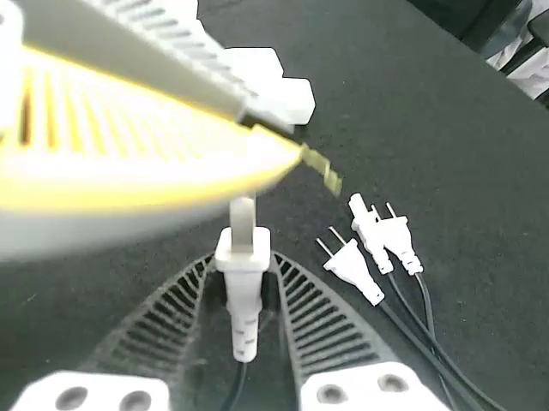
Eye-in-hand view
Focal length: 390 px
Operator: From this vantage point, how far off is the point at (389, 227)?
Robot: ~25.3 centimeters.
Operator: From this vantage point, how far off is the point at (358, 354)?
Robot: ~8.4 centimeters.
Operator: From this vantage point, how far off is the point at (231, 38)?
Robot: ~28.7 centimeters.
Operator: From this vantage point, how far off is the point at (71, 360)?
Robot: ~17.7 centimeters.
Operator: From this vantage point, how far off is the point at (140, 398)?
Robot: ~7.3 centimeters.
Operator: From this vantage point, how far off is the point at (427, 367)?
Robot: ~22.0 centimeters.
